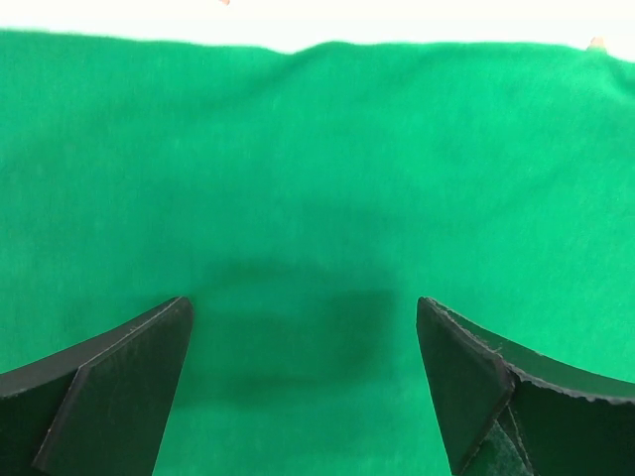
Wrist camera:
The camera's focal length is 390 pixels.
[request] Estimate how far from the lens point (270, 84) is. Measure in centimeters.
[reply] approx. 15.6 centimeters
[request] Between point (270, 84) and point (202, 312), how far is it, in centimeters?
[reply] approx. 9.6 centimeters
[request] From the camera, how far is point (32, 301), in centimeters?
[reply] approx. 14.4 centimeters
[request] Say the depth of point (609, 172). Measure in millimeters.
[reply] approx. 183 millimeters
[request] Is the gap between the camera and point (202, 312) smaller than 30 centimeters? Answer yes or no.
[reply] yes
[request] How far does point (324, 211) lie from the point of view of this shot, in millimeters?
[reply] approx. 160 millimeters
